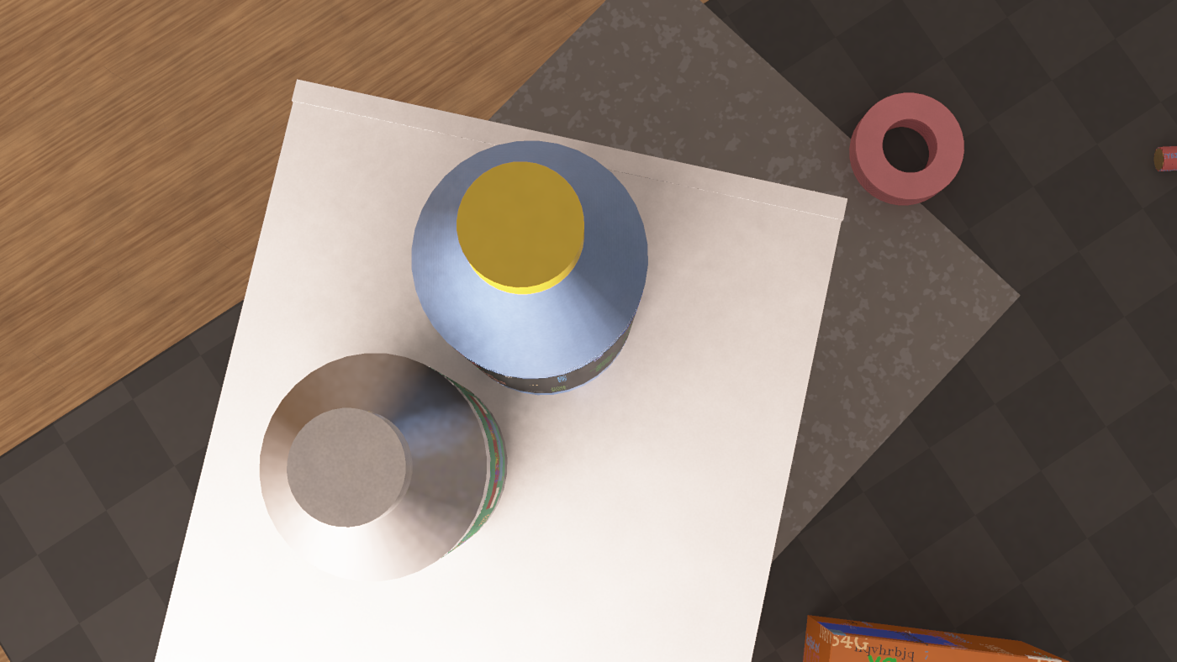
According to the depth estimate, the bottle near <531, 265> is 31.0 centimeters from the camera.
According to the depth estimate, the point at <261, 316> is 47.6 centimeters from the camera.
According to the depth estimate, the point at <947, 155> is 76.9 centimeters from the camera.
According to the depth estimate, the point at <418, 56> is 158.4 centimeters from the camera.
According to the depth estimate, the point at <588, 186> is 34.6 centimeters from the camera.
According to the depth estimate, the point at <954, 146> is 77.0 centimeters from the camera.
